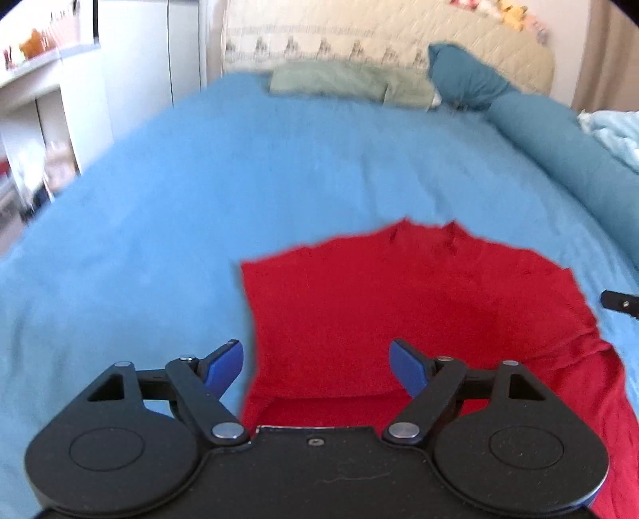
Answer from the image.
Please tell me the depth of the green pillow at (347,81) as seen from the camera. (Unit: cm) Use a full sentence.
The depth of the green pillow at (347,81) is 88 centimetres.
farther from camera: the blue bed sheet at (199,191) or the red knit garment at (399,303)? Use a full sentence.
Between the red knit garment at (399,303) and the blue bed sheet at (199,191), the one that lies farther from the camera is the blue bed sheet.
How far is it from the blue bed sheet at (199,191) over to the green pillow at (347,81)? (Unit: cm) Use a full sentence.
The distance from the blue bed sheet at (199,191) to the green pillow at (347,81) is 80 centimetres.
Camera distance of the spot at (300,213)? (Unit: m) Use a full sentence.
The spot at (300,213) appears at a camera distance of 0.37 metres.
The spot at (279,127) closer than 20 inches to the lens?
No
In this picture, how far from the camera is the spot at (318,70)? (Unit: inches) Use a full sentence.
Seen from the camera, the spot at (318,70) lies at a depth of 35 inches.
